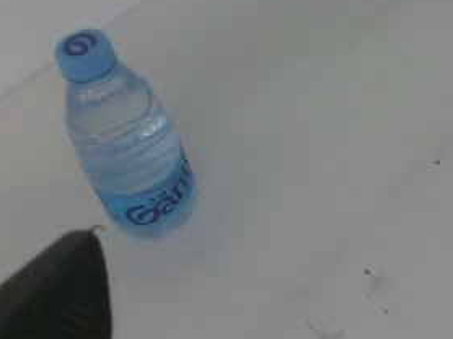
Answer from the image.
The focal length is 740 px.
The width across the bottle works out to 57 mm.
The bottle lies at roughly 441 mm from the camera.
